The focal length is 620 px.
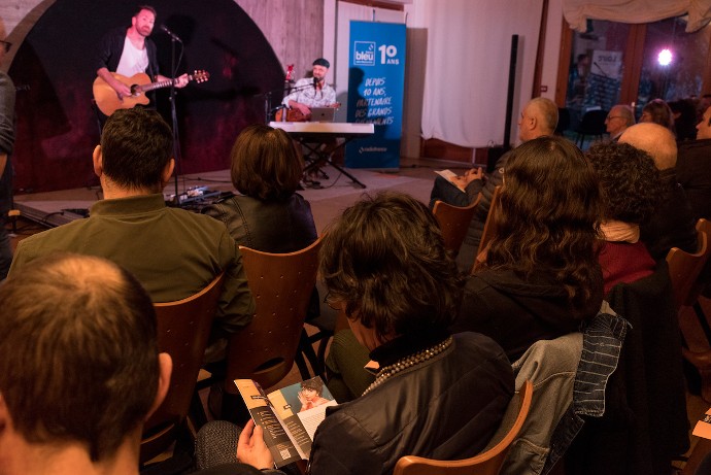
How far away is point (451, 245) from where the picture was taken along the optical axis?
3.09 m

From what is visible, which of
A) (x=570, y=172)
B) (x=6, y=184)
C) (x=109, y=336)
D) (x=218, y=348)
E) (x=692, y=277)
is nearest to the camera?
(x=109, y=336)

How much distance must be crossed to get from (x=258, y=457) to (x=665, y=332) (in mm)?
1317

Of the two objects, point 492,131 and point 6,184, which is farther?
point 492,131

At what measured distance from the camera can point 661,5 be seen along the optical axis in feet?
26.0

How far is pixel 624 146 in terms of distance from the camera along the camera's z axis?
198 cm

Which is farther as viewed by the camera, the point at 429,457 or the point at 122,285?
the point at 429,457

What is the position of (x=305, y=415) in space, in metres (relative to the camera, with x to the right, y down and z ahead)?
(-0.11, 0.38, 1.32)

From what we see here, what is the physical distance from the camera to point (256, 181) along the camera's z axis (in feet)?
7.38

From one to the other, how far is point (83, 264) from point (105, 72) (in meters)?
5.98

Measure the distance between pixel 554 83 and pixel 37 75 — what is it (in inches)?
268

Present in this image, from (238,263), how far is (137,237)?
322mm

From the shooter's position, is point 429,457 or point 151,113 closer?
point 429,457

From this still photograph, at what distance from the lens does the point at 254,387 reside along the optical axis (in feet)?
4.46

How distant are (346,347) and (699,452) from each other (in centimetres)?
86

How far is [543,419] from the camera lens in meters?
1.43

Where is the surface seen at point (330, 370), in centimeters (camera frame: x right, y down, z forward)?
(-7, 37, 173)

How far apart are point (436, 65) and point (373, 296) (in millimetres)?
9634

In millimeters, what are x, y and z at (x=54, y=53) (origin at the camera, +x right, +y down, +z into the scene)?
(-2909, -1780, 6000)

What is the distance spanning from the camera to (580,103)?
9.06m

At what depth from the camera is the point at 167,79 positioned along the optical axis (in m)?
6.20

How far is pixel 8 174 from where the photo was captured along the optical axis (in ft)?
9.77

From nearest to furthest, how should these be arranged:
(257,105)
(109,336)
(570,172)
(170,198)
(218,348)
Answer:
(109,336)
(570,172)
(218,348)
(170,198)
(257,105)
